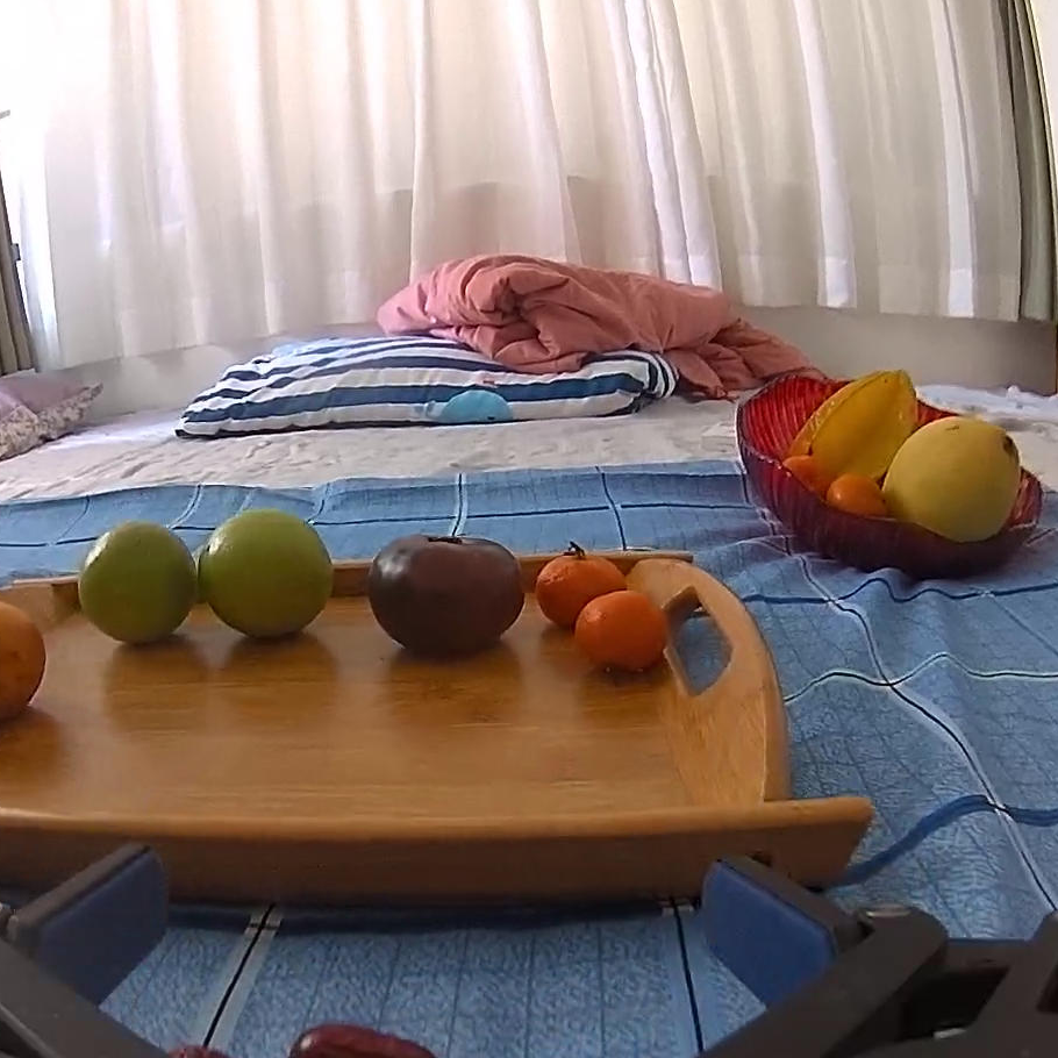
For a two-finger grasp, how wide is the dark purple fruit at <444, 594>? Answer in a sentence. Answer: The width across the dark purple fruit at <444, 594> works out to 6.4 centimetres.
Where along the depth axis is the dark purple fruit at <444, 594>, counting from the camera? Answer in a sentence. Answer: In camera coordinates, the dark purple fruit at <444, 594> has a depth of 34.9 centimetres.
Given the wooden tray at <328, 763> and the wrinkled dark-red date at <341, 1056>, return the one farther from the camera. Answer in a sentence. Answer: Comparing the wooden tray at <328, 763> with the wrinkled dark-red date at <341, 1056>, the object at greater depth is the wooden tray.
